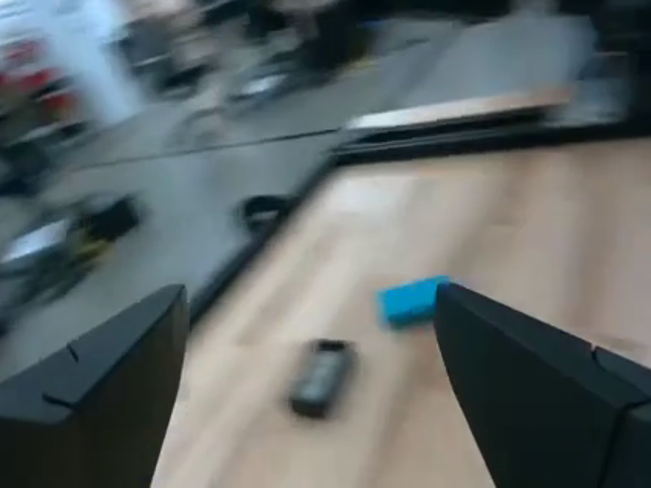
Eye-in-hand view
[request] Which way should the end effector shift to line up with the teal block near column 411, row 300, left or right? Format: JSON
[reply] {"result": "right"}
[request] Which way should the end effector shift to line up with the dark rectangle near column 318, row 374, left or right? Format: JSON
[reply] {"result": "right"}
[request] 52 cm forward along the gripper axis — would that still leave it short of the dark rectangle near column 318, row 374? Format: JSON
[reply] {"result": false}
